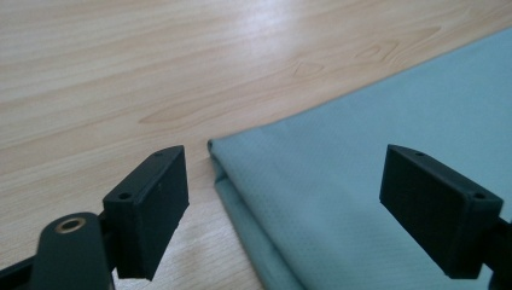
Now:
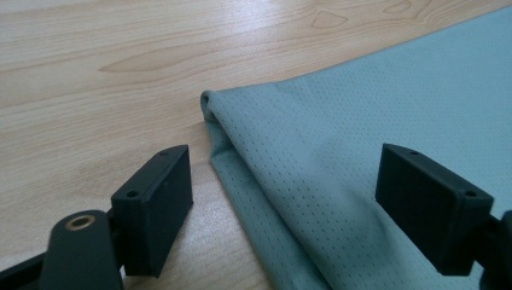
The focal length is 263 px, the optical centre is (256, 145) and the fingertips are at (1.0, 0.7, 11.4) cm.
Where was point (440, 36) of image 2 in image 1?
[401, 77]
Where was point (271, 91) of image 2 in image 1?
[257, 134]
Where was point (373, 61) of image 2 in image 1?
[341, 102]
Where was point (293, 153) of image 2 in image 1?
[270, 181]
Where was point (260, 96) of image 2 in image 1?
[248, 139]
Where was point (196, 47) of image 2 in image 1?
[205, 100]
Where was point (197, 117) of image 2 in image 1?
[205, 154]
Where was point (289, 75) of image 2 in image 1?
[273, 119]
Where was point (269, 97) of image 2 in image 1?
[255, 139]
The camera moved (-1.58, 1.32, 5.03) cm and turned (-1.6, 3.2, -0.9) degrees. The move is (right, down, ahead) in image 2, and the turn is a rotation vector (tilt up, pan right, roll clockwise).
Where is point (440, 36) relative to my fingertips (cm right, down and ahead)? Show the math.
Match in image 1: (401, 77)
Lens distortion: small
Without the rotation = (401, 77) rotated by (1.6, -3.2, 0.9) degrees = (384, 73)
Disparity in x = 384 − 440 = -56 px
Pixels from centre = 384 − 256 = 128 px
Depth = (focal length × move right − pixels from centre × move ahead) ÷ disparity = (263 × (-1.58) − 128 × 5.03) ÷ (-56) = (-415.54 − 643.84) ÷ (-56) = -1059.38 ÷ (-56) = 18.9 cm
Right of the camera ≈ 13.4 cm
Down from the camera ≈ -7.9 cm
Offset = (right, down, depth) − fingertips = (13.4, -7.9, 18.9) − (1.0, 0.7, 11.4) = (12.4, -8.6, 7.5) cm
Between the fingers? no
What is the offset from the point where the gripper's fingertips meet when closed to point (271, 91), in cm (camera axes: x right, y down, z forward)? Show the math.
Match in image 1: (257, 134)
Lens distortion: small
Without the rotation = (257, 134) rotated by (1.6, -3.2, 0.9) degrees = (243, 127)
Disparity in y = 127 − 91 = 36 px
Pixels from centre = 127 − 145 = -18 px
Depth = (focal length × move down − pixels from centre × move ahead) ÷ disparity = (263 × 1.32 − (-18) × 5.03) ÷ 36 = (347.16 − (-90.54)) ÷ 36 = 437.7 ÷ 36 = 12.2 cm
Right of the camera = (x − centre x) × depth ÷ focal length = (271 − 256) × 12.2 ÷ 263 = 0.7 cm
Down from the camera = (y − centre y) × depth ÷ focal length = (91 − 145) × 12.2 ÷ 263 = -2.5 cm
Offset = (right, down, depth) − fingertips = (0.7, -2.5, 12.2) − (1.0, 0.7, 11.4) = (-0.3, -3.2, 0.8) cm
Between the fingers? no
